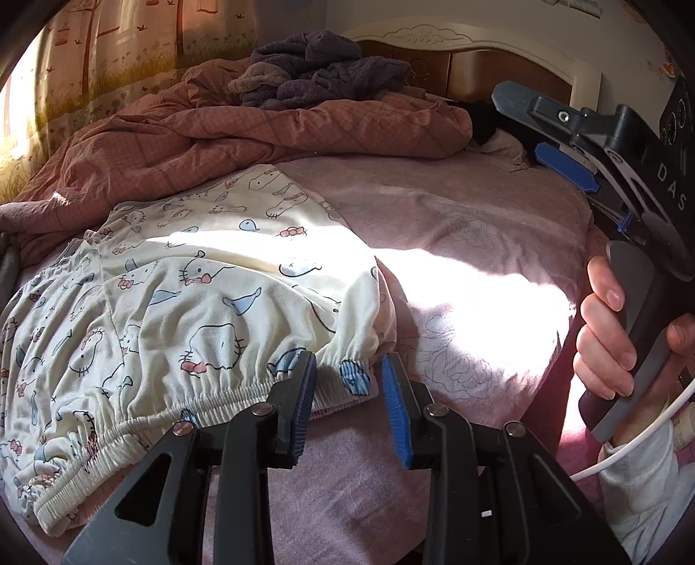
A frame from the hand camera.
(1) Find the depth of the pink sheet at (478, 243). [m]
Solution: 0.240 meters
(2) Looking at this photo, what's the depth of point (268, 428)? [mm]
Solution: 67 millimeters
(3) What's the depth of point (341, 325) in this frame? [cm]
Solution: 14.0 centimeters
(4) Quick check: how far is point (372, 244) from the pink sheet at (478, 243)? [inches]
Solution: 4.3 inches
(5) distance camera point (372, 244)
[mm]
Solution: 235 millimeters
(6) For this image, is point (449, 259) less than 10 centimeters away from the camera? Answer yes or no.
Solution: no
